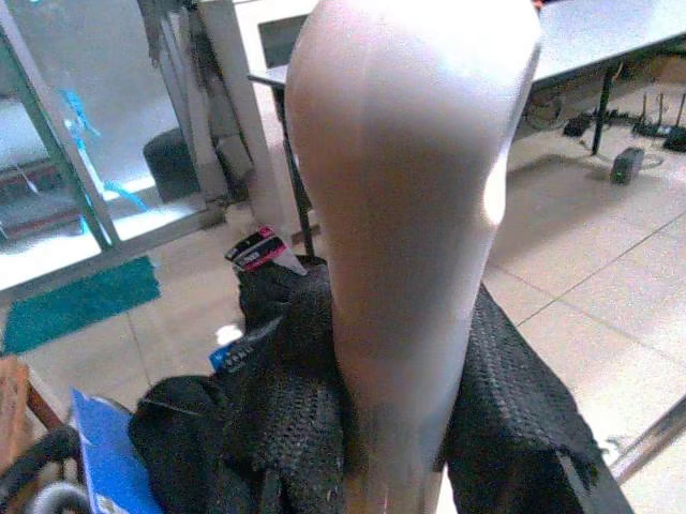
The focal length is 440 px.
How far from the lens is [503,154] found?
64 millimetres

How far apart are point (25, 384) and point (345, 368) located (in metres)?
0.858

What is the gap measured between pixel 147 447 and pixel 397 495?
70.5cm

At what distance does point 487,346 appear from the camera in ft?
0.227

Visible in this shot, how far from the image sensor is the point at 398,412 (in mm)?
60

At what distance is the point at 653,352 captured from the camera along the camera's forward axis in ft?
3.224

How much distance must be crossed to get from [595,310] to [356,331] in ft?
4.031

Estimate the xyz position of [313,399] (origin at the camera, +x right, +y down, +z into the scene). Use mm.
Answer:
(-5, 20, 63)

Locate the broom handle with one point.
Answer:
(413,214)

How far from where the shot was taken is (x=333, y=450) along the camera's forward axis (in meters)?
0.062

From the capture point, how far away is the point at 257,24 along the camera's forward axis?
118.9cm

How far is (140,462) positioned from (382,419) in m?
0.760

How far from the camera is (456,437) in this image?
0.069 meters

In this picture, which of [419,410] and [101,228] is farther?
[101,228]

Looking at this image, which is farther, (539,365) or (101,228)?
(101,228)

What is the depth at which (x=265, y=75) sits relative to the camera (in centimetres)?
102.9

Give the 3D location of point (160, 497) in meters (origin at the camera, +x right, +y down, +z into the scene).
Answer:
(-0.258, 0.332, 0.608)

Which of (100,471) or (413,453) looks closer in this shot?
(413,453)
